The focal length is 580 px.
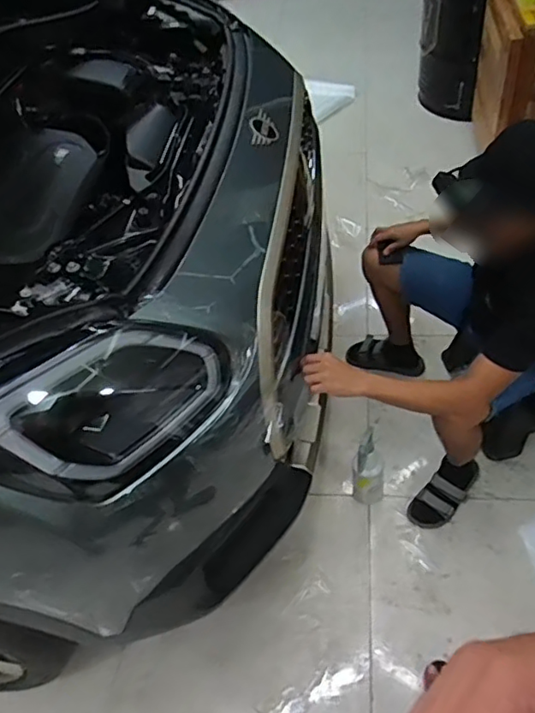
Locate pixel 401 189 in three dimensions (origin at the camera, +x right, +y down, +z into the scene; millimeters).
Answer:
(602, -749, 2541)

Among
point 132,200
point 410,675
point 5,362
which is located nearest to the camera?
point 5,362

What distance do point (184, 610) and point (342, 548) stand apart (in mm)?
517

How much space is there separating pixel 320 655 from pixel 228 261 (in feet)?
3.811

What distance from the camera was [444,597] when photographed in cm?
140.6

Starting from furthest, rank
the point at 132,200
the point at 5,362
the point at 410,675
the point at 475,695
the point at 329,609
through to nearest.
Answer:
the point at 329,609, the point at 410,675, the point at 132,200, the point at 5,362, the point at 475,695

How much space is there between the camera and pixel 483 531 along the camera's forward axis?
1.489 m

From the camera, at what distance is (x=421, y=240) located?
152.1 centimetres

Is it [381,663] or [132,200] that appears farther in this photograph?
[381,663]

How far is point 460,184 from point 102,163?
0.802 m

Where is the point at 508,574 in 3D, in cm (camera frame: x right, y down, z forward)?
(58.3, 52.5, 140.6)

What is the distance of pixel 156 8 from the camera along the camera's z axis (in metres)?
1.642

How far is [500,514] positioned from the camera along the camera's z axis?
1525 mm

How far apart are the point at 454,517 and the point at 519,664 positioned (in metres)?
1.333

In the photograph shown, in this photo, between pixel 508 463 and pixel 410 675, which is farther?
pixel 508 463

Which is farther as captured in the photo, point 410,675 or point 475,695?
point 410,675

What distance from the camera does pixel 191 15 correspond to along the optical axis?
1580 millimetres

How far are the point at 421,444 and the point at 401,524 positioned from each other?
0.948ft

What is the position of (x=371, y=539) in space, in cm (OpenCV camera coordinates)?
(27.4, 47.9, 155.0)

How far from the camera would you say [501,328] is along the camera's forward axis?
1.350 m

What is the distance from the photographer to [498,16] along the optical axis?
210.0 centimetres

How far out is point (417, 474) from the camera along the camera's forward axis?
165.1 cm

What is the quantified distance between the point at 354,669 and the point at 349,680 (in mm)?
25
